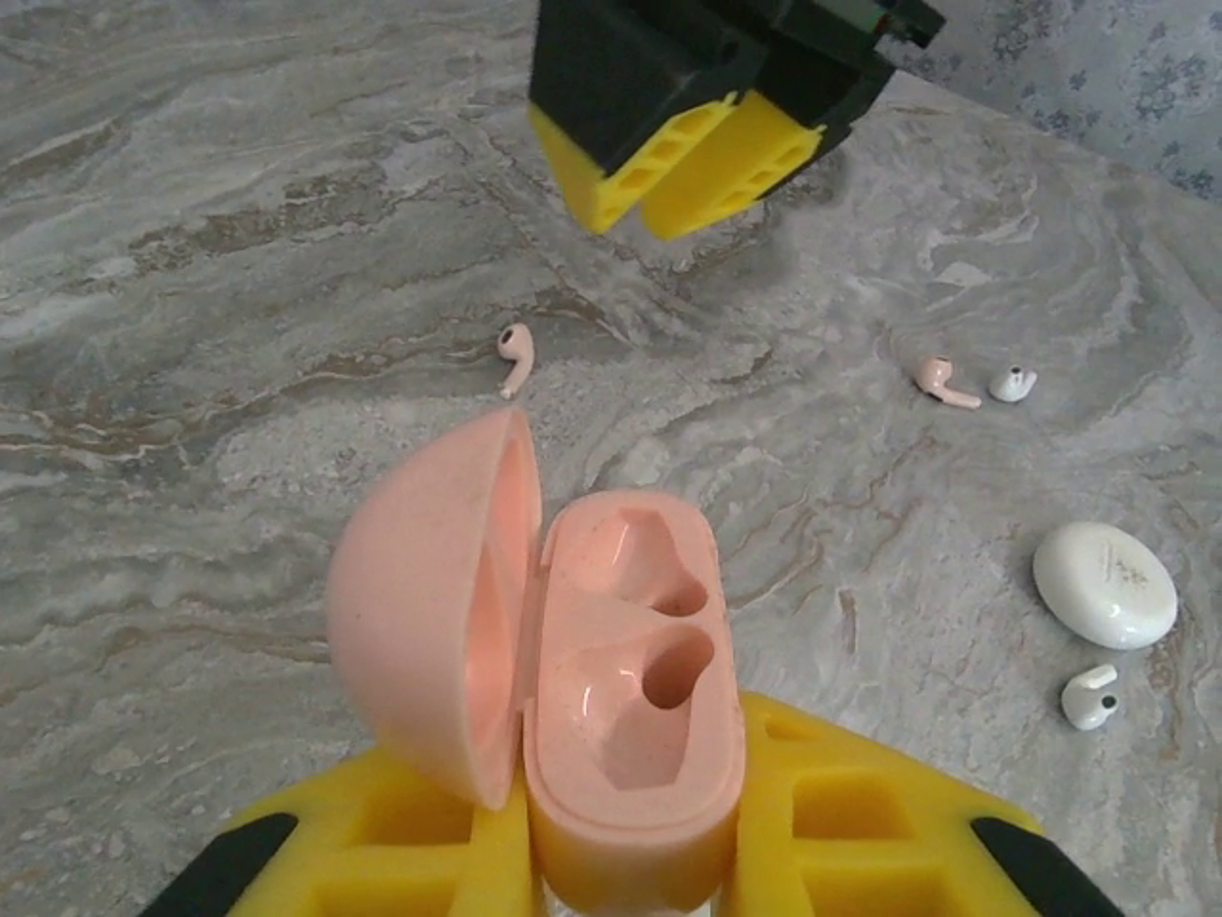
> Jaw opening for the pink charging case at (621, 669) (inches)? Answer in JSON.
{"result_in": 1.6}
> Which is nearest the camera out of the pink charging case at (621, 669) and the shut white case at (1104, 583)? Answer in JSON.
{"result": "pink charging case"}
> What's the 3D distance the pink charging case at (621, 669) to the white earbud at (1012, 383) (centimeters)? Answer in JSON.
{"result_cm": 33.0}
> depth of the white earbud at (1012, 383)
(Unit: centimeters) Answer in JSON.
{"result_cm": 33.8}
